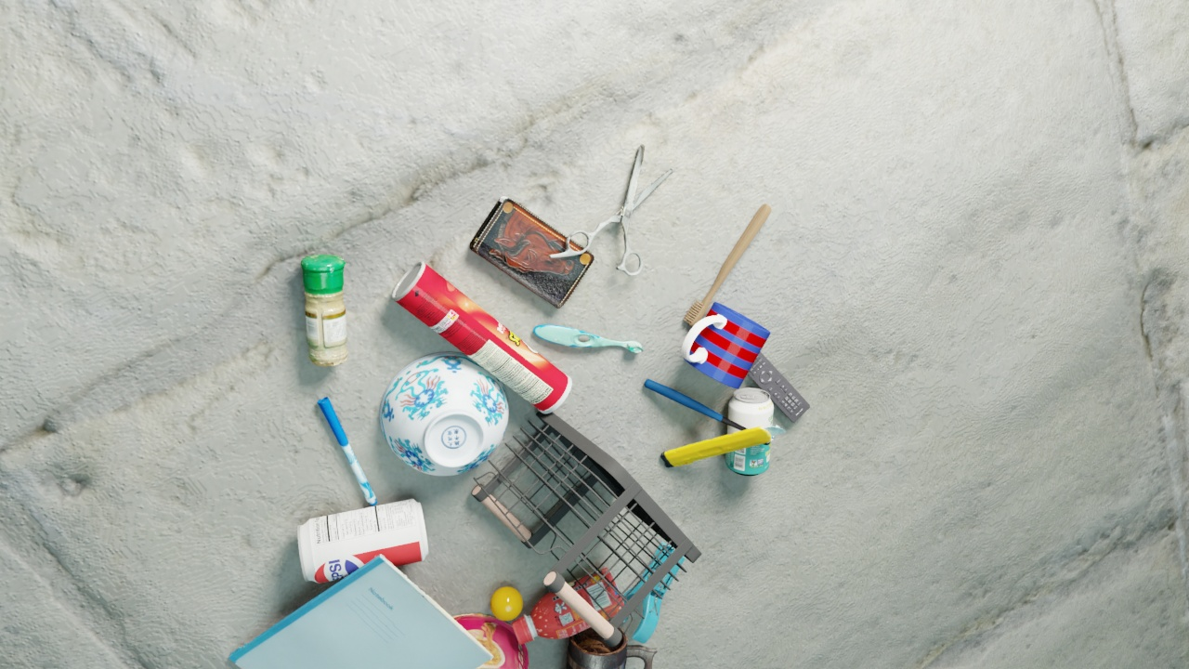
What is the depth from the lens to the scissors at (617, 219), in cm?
92.6
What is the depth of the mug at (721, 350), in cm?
98.3
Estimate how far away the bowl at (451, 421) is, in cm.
92.6
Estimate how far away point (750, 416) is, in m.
1.033
